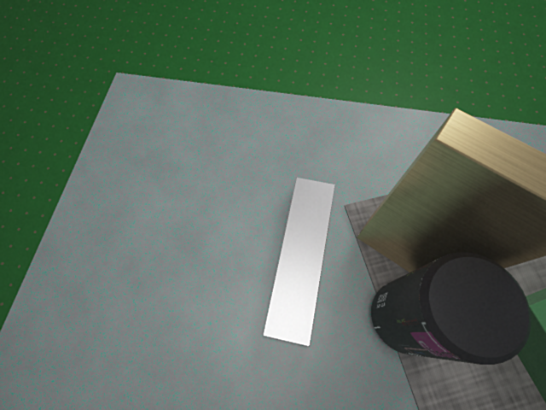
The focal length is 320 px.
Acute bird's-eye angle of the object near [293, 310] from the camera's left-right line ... 78 deg
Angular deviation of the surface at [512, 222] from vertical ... 0 deg
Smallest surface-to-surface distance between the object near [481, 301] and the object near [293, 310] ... 53 millimetres
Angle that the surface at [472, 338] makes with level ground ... 0 deg
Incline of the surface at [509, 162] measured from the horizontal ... 0 deg
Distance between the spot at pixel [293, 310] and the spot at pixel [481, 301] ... 148 millimetres
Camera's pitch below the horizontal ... 68 deg
